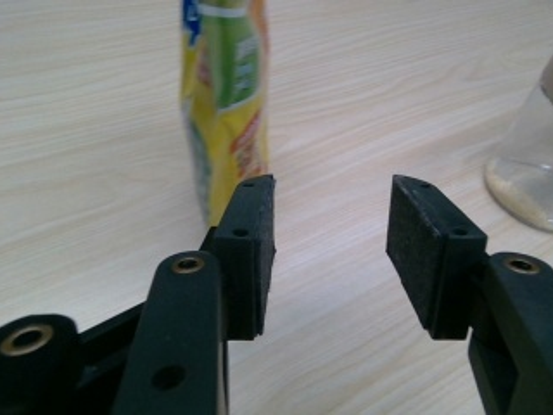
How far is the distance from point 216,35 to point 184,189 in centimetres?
13.3

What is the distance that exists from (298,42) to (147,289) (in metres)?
0.299

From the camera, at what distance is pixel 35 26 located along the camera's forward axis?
0.384m

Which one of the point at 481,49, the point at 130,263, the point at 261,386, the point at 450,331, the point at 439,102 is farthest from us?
the point at 481,49

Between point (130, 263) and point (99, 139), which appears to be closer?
point (130, 263)

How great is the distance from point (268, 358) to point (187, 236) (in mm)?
86

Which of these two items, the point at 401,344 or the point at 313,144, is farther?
the point at 313,144

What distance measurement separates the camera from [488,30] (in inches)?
17.12

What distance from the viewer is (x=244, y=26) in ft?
0.431

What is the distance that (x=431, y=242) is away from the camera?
0.265 ft

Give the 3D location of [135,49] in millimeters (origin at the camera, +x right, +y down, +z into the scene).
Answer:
(-131, -149, 363)

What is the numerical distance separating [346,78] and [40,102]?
253mm

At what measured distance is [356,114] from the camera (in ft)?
1.015

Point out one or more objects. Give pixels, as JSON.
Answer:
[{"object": "pouch", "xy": [227, 95]}]

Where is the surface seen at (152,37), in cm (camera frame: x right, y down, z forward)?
(-12.1, -16.8, 38.0)

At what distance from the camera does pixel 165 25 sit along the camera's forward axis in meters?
0.398

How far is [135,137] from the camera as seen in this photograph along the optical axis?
0.280 m

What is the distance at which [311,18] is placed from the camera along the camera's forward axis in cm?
42.9
